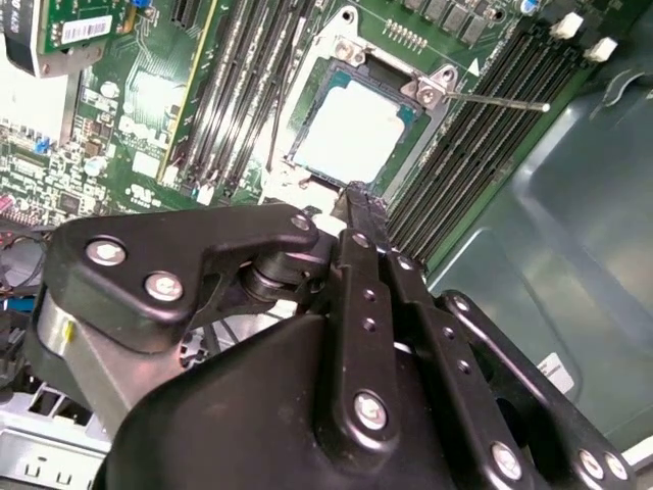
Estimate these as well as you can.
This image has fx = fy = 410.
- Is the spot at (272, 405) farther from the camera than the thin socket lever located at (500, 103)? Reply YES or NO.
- NO
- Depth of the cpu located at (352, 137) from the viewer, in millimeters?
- 207 mm
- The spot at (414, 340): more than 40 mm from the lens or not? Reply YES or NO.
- YES
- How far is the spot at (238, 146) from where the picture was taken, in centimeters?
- 21.7 cm
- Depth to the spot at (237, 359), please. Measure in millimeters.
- 68 mm
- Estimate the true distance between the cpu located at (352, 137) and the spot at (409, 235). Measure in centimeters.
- 7.2 cm
